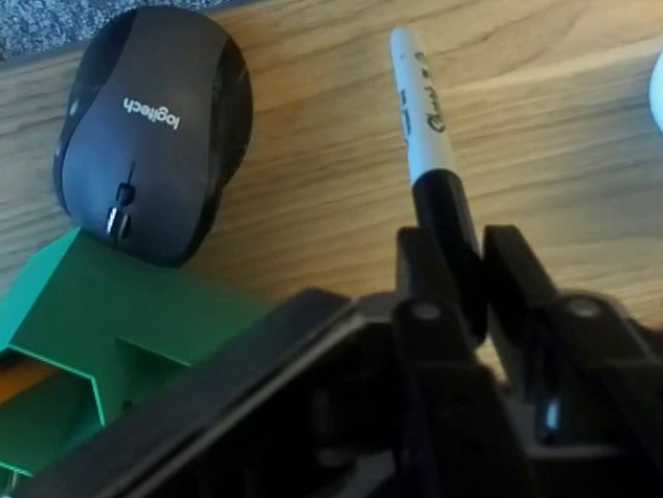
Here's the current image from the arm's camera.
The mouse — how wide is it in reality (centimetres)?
6.6 cm
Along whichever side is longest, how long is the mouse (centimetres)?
9.7 cm
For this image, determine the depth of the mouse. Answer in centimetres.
27.2 cm
